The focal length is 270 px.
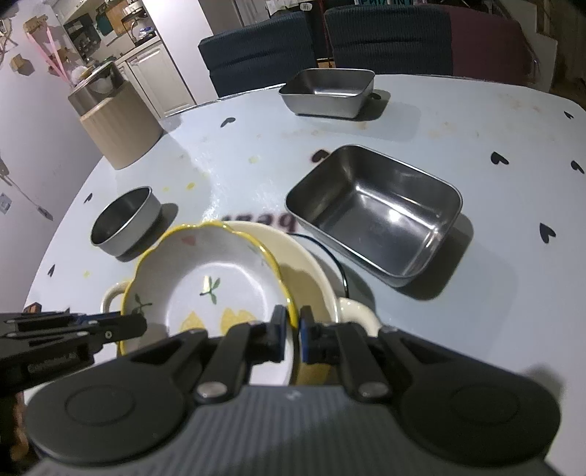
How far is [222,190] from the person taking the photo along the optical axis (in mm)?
327

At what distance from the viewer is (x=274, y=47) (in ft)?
2.216

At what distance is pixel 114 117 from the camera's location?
39.9cm

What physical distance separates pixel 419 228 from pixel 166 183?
1.151 ft

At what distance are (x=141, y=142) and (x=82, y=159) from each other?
2.523ft

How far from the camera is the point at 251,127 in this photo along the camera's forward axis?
0.395 m

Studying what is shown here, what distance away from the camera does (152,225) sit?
319 millimetres

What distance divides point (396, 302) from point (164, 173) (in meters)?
0.387

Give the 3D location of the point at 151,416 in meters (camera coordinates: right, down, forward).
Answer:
(-0.030, 0.035, 0.044)

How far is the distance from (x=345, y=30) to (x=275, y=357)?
84.4 cm

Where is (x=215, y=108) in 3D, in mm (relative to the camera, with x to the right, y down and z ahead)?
(-159, -285, 482)

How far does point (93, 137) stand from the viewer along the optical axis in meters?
0.409

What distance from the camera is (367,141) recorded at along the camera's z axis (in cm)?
31.0

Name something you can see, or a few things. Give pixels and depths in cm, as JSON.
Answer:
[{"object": "rectangular steel tin", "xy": [374, 216], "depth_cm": 24.8}]

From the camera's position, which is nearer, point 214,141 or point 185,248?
point 185,248

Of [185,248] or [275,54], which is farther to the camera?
[275,54]

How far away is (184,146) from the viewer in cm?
42.6

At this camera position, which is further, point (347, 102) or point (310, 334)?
point (347, 102)
